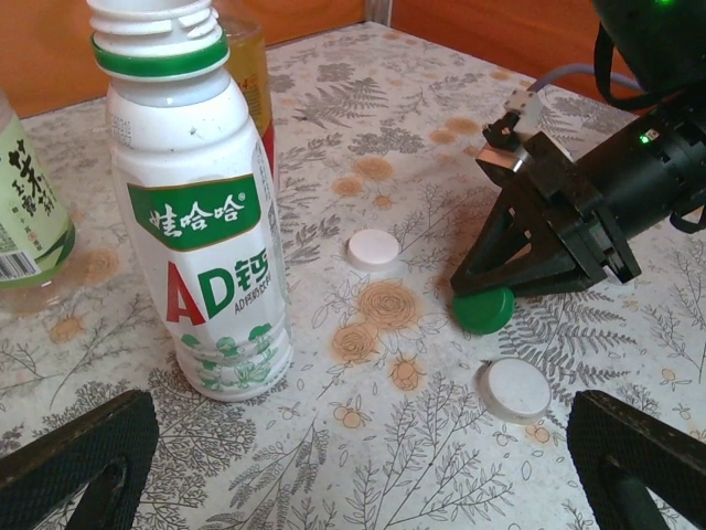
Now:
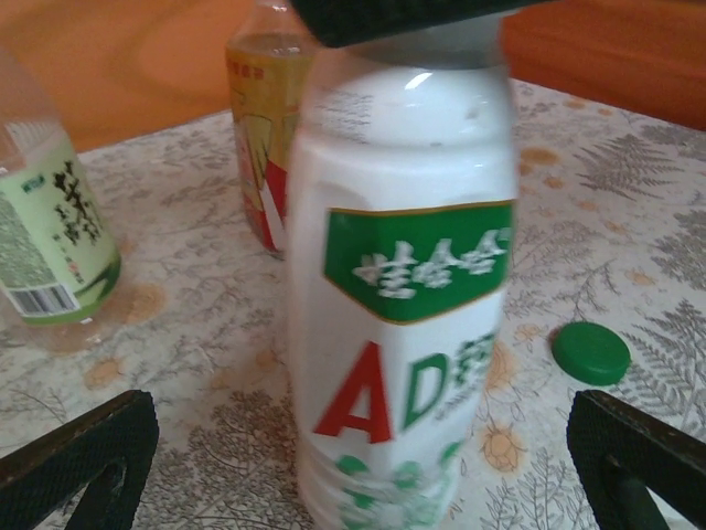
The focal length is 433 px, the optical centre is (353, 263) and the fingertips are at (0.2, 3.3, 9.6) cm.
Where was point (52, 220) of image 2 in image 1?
[10, 194]
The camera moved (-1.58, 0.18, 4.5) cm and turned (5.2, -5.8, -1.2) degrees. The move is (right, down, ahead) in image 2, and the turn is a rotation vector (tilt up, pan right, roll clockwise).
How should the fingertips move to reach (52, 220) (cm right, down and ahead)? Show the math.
Match in image 1: (10, 194)
Lens distortion: small
Corrected for the turn = (10, 194) rotated by (-5.2, 5.8, 1.2) degrees = (80, 231)
Shift in x = 80 − 52 = 28 px
Pixels from centre = 80 − 353 = -273 px
Depth = (focal length × move right − pixels from centre × move ahead) / shift = (433 × (-1.58) − (-273) × 4.5) / 28 = (-684.14 − (-1228.5)) / 28 = 544.36 / 28 = 19.4 cm
Right of the camera ≈ -13.7 cm
Down from the camera ≈ -2.0 cm
From the fingertips = (right, down, depth) − fingertips = (-13.7, -2.0, 19.4) − (0.2, 3.3, 9.6) = (-13.9, -5.3, 9.8) cm
Between the fingers? no
